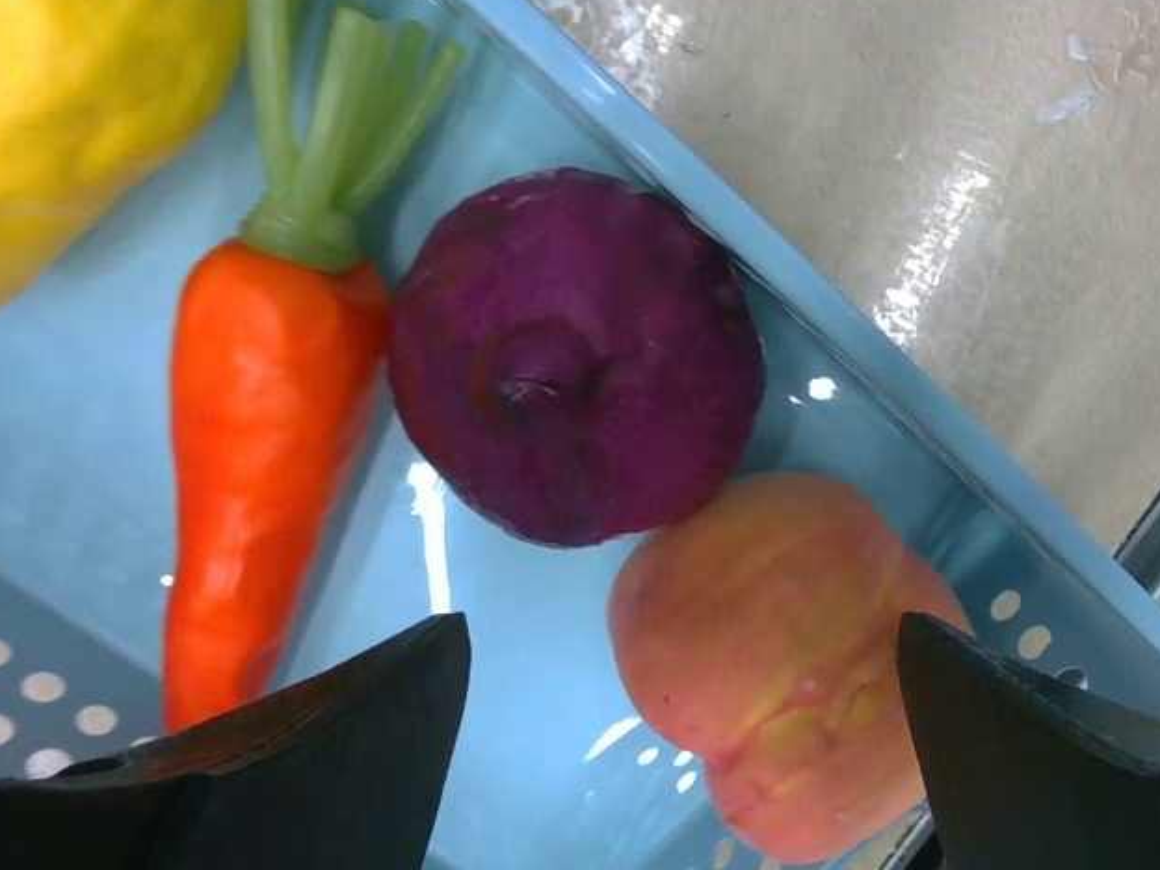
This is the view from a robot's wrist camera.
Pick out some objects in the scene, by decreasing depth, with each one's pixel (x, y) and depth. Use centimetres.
- orange peach: [755, 631]; 15.3 cm
- purple onion: [577, 359]; 13.6 cm

